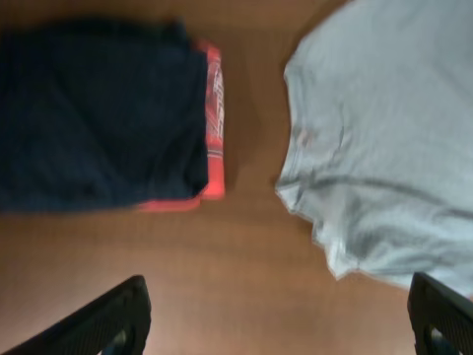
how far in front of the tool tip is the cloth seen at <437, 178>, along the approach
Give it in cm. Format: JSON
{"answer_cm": 30.4}
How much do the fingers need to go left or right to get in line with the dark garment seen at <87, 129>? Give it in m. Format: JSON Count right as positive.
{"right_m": -0.216}
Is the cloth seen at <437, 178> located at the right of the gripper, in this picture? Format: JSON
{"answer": true}
